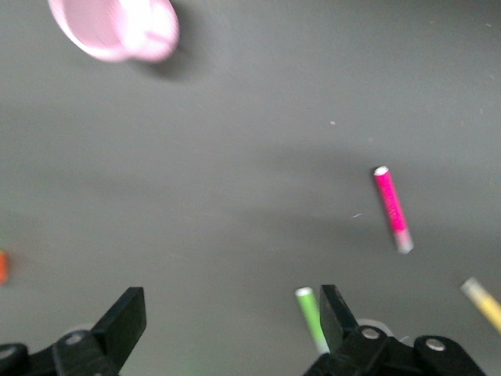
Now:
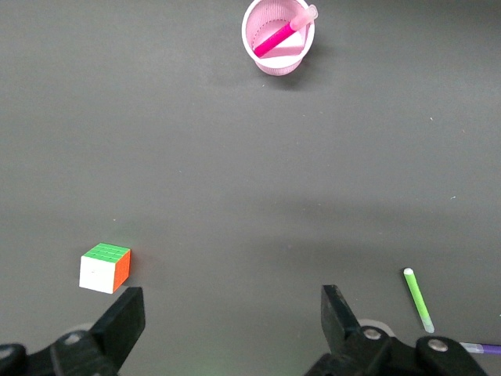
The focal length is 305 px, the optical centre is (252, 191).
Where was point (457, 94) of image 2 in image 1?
[364, 93]
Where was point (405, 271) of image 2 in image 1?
[299, 290]
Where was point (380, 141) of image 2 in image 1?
[271, 144]
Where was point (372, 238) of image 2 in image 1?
[262, 253]
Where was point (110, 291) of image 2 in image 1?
out of view
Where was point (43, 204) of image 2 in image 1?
out of view
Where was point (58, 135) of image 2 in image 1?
out of view
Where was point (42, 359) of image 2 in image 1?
on the gripper
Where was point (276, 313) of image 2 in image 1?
[162, 321]
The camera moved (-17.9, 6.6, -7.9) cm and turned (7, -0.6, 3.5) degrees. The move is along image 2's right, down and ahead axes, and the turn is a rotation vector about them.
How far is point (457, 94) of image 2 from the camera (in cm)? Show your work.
In image 1: (364, 93)
Lens distortion: small
With the camera's turn undone = (364, 93) rotated by (-7, 0.6, -3.5) degrees = (359, 126)
Parallax in x = 359 - 457 = -98 px
Pixels from centre = 359 - 252 = 107 px
Depth = (focal length · move right - pixels from centre · move ahead) / parallax = (305 · (-17.9) - 107 · (-7.9)) / (-98) = (-5459.5 - (-845.3)) / (-98) = -4614.2 / (-98) = 47.1 cm
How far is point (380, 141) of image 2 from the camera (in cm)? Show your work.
In image 1: (271, 144)
Lens distortion: small
With the camera's turn undone = (271, 144) rotated by (-7, 0.6, -3.5) degrees = (272, 180)
Parallax in x = 272 - 380 = -108 px
Pixels from centre = 272 - 252 = 20 px
Depth = (focal length · move right - pixels from centre · move ahead) / parallax = (305 · (-17.9) - 20 · (-7.9)) / (-108) = (-5459.5 - (-158)) / (-108) = -5301.5 / (-108) = 49.1 cm
